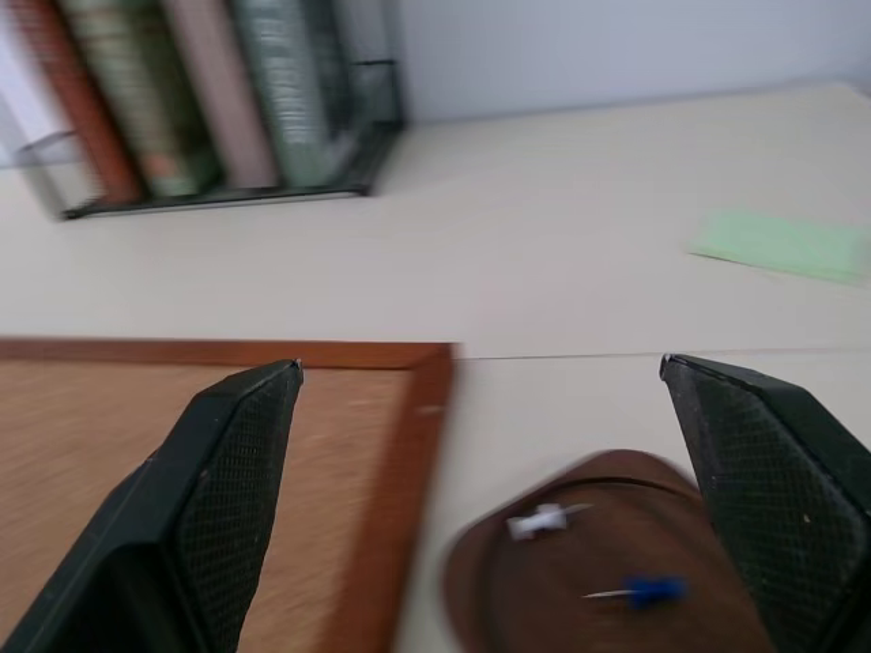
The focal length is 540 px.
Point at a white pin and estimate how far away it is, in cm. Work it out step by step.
Pixel: (540, 520)
Opposite edges: (510, 529), (587, 506)
Apparent size = sqrt((587 - 510)^2 + (529 - 506)^2) = 80 px
True size: about 2.6 cm
Depth = focal length * true size / apparent size = 540 * 2.6 / 80 = 17.6 cm
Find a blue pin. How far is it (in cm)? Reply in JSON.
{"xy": [641, 591], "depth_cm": 14.7}
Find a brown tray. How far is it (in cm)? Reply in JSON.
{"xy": [613, 557], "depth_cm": 15.7}
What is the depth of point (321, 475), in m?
0.193
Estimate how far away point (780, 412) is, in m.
0.070
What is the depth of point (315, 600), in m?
0.157
